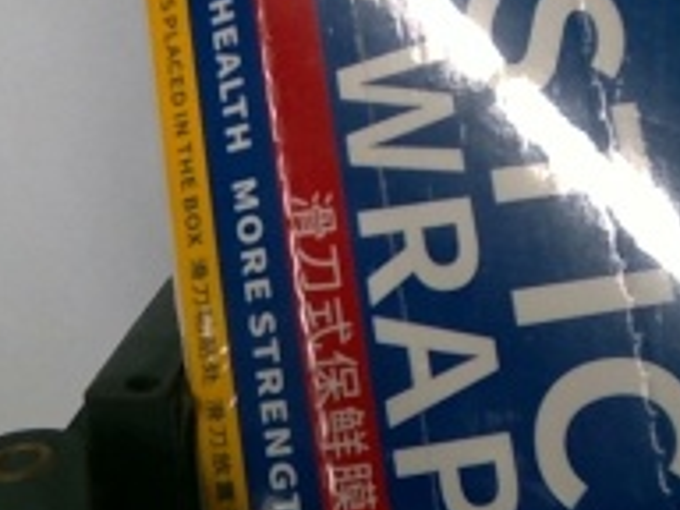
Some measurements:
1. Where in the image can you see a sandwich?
not visible
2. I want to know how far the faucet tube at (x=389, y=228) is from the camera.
no faucet tube in this image
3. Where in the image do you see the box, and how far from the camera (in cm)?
(x=486, y=256), 6.9 cm
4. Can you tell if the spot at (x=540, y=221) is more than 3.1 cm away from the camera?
yes
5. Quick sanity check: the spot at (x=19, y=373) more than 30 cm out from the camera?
no
